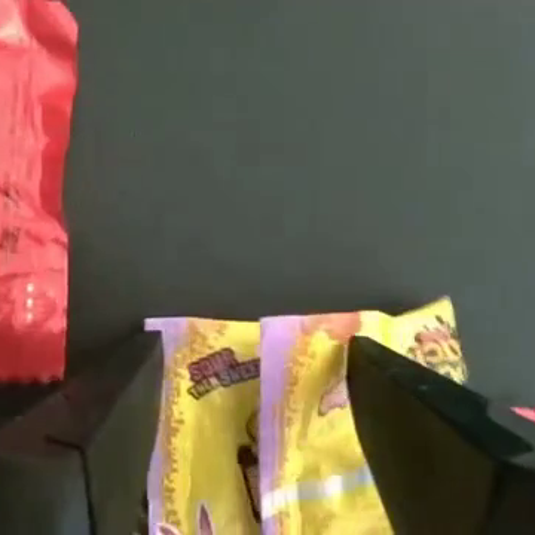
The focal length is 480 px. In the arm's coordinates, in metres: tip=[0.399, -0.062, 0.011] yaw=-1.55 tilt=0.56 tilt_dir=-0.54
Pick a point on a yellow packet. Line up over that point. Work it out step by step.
Yellow packet: at (309, 424)
Going straight down, the gripper lands at: (260, 349)
Error right in the picture: about 0.012 m
Error up in the picture: about -0.017 m
Picture right, in the arm's axes = (cos(yaw), sin(yaw)) = (cos(-1.55), sin(-1.55)) = (0.021, -1.000)
Picture up, in the arm's axes = (-sin(yaw), cos(yaw)) = (1.000, 0.021)
Move = error right * picture right + error up * picture up = 0.012 * (0.021, -1.000) + (-0.017) * (1.000, 0.021) = (-0.017, -0.012) m
Goal = tip + move = (0.399, -0.062) + (-0.017, -0.012) = (0.382, -0.074) m
Length of the move = sqrt((-0.017)^2 + (-0.012)^2) = 0.021 m
Already lined up (within 0.02 m)? 0.021 >= 0.02, so no
